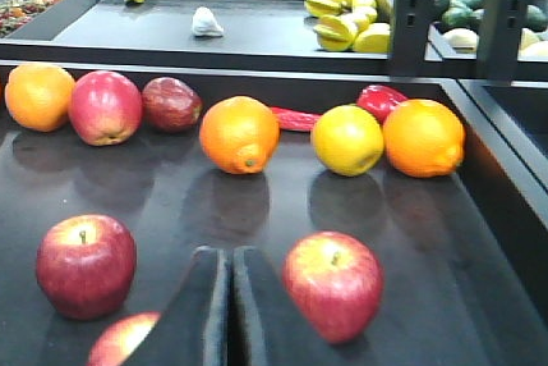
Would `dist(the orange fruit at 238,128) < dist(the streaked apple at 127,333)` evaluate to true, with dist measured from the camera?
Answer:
no
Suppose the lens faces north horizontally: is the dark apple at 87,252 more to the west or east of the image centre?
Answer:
west
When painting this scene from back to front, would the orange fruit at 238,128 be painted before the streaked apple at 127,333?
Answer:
yes
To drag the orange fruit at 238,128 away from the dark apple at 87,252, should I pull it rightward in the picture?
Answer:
yes
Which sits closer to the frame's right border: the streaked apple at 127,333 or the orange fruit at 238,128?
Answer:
the orange fruit
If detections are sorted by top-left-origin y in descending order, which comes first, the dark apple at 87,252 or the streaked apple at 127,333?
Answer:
the streaked apple
